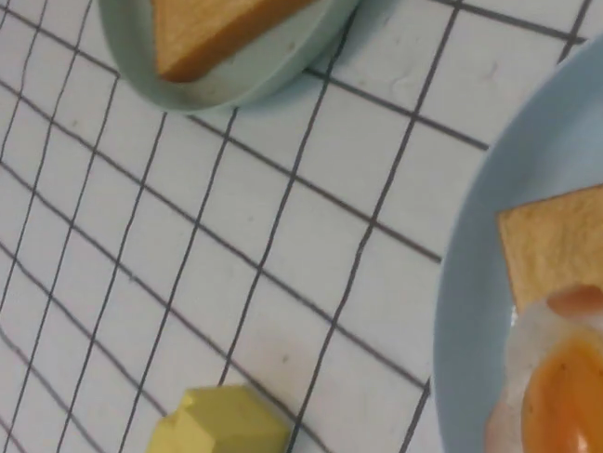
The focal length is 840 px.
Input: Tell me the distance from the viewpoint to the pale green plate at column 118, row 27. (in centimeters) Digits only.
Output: 43.4
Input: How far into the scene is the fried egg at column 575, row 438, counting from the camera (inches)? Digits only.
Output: 5.8
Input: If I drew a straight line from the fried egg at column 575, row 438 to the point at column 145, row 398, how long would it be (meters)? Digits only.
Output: 0.305
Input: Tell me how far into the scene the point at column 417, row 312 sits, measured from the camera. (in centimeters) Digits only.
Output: 29.8
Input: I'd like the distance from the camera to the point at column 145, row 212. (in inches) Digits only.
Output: 17.3
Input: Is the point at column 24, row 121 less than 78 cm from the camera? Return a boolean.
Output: True
